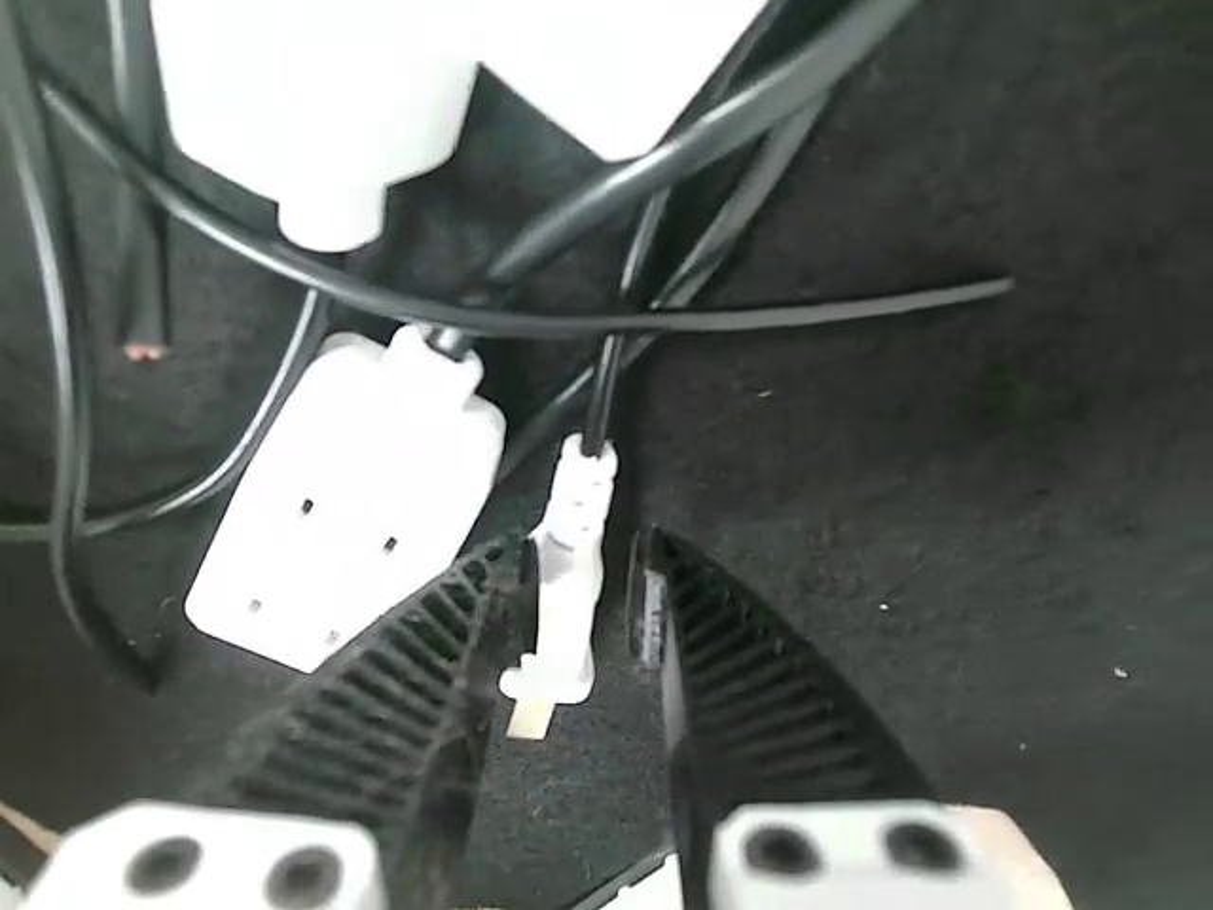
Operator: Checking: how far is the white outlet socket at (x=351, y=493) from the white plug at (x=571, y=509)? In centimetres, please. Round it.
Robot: ~3 centimeters
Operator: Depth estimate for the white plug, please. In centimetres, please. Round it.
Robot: ~12 centimeters
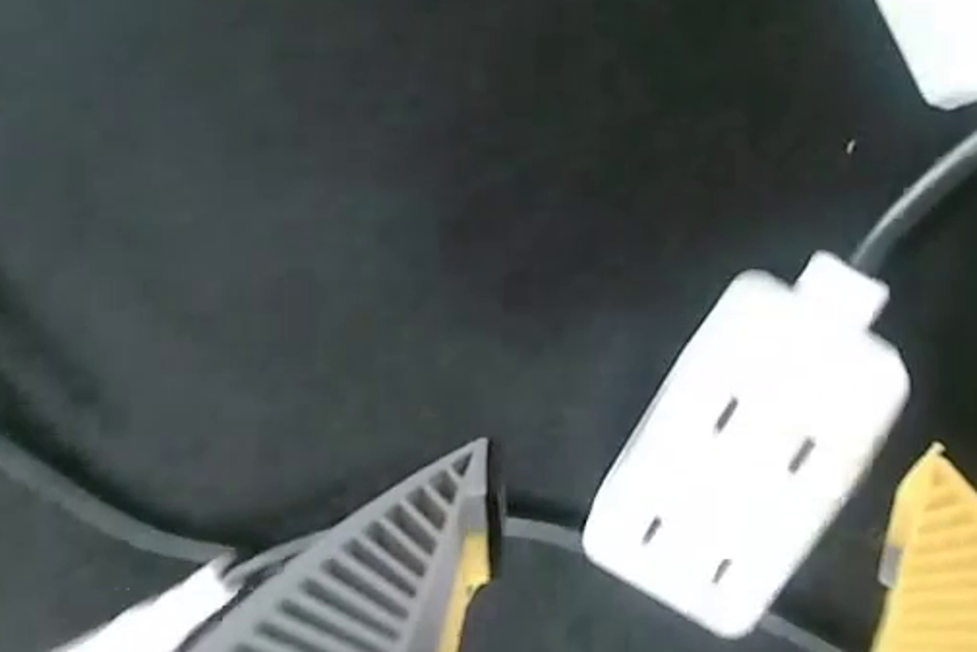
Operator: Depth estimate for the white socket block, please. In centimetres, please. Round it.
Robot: ~13 centimeters
